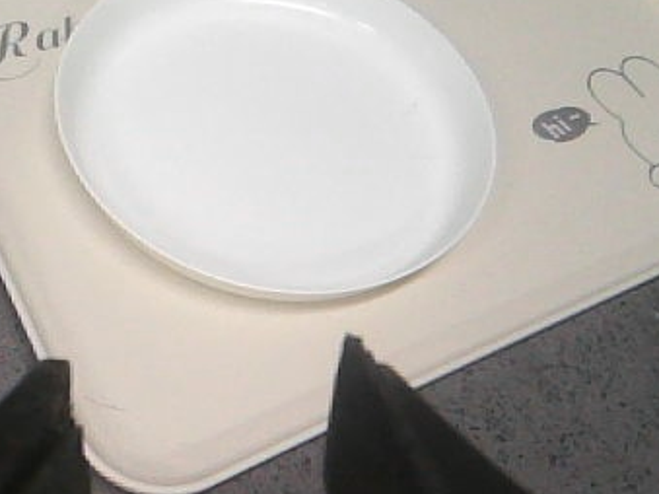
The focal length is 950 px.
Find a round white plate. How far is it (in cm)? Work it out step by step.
Pixel: (271, 121)
Endpoints: (62, 57), (484, 198)
Apparent span = sqrt((484 - 62)**2 + (198 - 57)**2) = 445 px
Real span ~ 18.0 cm
Depth = focal length * real span / apparent span = 950 * 18.0 / 445 = 38.4 cm
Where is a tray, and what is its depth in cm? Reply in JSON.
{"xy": [652, 144], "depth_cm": 43.0}
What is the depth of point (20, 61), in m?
0.41
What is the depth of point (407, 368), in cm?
34.8
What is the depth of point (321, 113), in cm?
41.2
